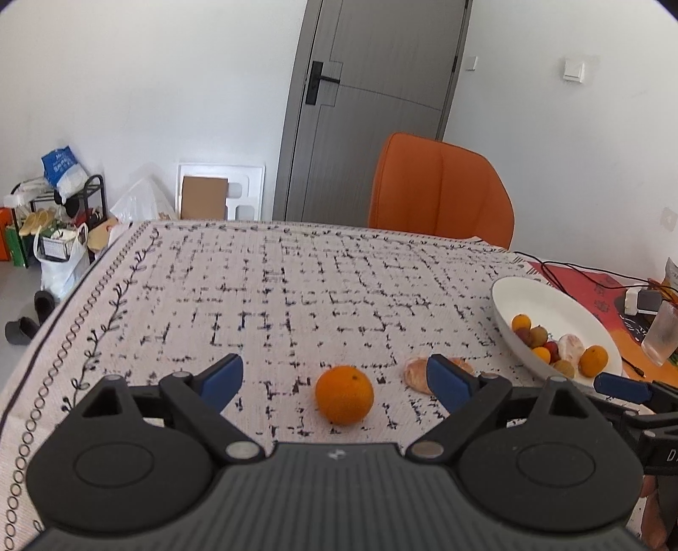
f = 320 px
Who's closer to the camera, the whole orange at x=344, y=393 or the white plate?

It looks like the whole orange is nearer.

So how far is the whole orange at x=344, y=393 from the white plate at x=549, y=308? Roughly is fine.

approx 345 mm

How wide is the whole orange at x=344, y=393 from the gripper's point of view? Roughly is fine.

Somewhere near 39 mm.

